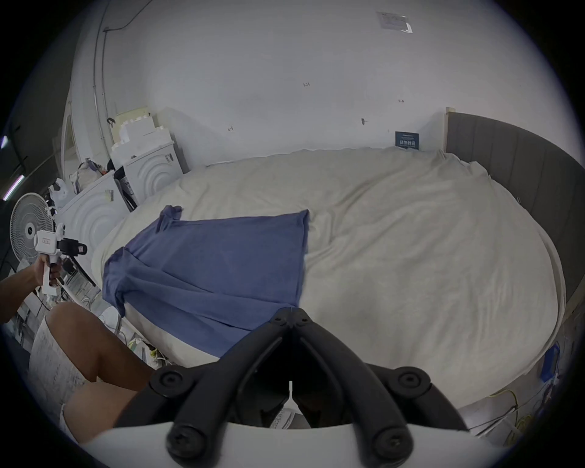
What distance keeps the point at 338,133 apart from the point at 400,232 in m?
0.977

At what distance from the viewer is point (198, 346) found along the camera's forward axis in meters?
0.196

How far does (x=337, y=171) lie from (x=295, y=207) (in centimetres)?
27.5

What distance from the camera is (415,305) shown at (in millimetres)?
188

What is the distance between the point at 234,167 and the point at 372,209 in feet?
2.836

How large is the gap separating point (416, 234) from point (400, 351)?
230 mm

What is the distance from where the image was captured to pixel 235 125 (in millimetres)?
1124

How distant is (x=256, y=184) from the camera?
613 millimetres

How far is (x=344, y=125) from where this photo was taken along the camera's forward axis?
96.0 cm

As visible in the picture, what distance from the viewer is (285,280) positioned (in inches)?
10.45

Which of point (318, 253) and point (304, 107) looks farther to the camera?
point (304, 107)

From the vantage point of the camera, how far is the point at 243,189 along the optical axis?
594 mm

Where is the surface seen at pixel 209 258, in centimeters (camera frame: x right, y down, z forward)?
(-17.4, 5.1, 33.1)

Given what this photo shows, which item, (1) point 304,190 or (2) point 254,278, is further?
(1) point 304,190

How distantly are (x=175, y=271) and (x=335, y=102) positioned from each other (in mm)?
1204

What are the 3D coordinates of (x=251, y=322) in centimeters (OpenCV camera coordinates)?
(-5.8, 12.4, 21.8)

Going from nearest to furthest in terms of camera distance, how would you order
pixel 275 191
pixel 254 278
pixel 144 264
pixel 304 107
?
pixel 254 278, pixel 144 264, pixel 275 191, pixel 304 107

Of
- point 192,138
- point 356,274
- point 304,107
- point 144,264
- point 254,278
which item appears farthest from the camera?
point 192,138

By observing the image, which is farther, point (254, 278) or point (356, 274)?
point (254, 278)

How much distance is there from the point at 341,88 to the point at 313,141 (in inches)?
16.54

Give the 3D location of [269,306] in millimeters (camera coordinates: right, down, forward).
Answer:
(-34, 104, 233)

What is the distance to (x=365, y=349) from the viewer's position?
165 mm

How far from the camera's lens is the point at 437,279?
0.206 metres
